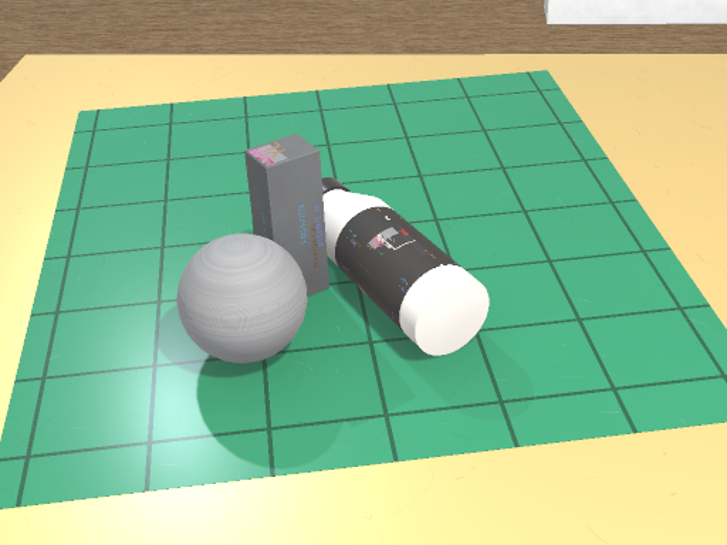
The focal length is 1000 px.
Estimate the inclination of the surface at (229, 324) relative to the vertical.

14°

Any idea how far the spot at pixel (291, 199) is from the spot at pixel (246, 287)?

6.8 centimeters

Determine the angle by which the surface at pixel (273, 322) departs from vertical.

7°

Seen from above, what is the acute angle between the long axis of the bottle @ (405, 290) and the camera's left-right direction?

60°

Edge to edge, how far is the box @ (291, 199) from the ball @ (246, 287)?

0.5 centimeters

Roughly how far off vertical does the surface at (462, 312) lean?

0°

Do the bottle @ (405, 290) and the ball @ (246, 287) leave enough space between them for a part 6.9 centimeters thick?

No

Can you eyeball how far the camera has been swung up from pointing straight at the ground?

55°

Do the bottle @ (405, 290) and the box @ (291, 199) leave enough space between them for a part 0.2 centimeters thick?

Yes

